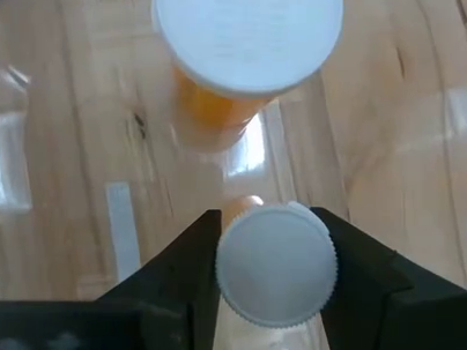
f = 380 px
Tell me the distance from the viewpoint to the white cap @ [275, 263].
[A] 0.083 m
[B] 0.116 m
A

How far left/right must the TCP travel to sit in line with the white cap @ [275, 263] (m)?
right: 0.003 m

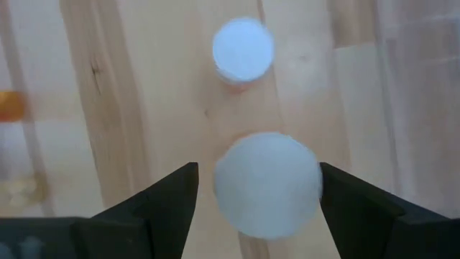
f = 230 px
Tell me the distance from the viewpoint to the small bottle @ [243, 49].
[A] 0.105 m
[B] 0.033 m
[C] 0.018 m
[D] 0.059 m
A

How far left/right must the TCP travel to sit in line with the white cap @ [267, 184] (m)?
right: 0.005 m

